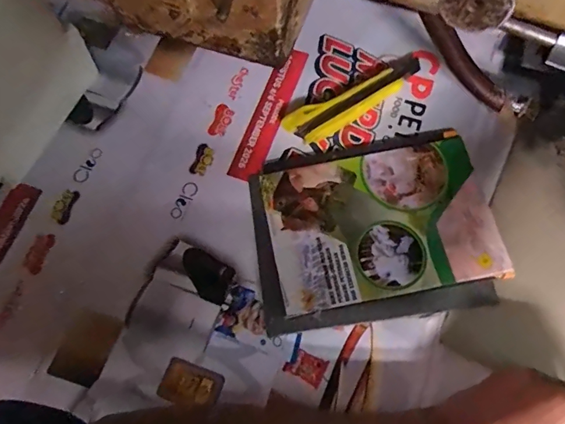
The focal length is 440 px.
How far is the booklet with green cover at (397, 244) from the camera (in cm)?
43.0
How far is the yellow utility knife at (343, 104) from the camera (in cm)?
47.6
